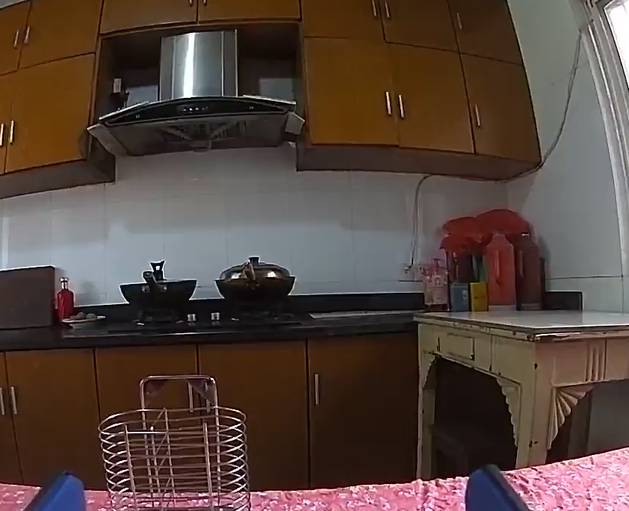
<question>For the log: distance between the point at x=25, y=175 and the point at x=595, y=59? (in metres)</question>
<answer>2.40 m</answer>
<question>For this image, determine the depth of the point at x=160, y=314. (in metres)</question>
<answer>1.68 m</answer>
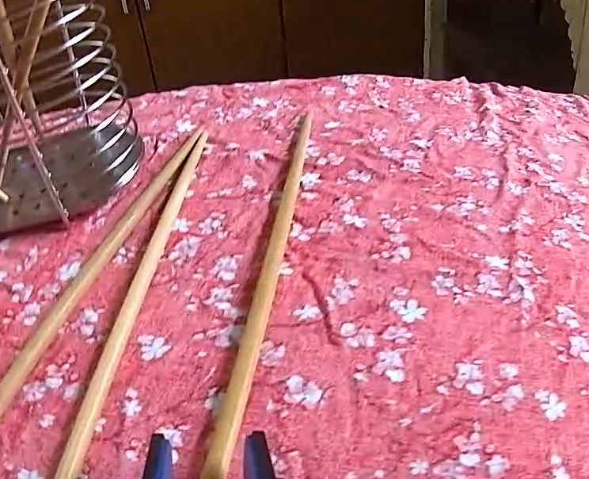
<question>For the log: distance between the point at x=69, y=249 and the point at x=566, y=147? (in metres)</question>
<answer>0.29 m</answer>
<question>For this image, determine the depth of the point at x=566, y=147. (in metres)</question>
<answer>0.27 m</answer>
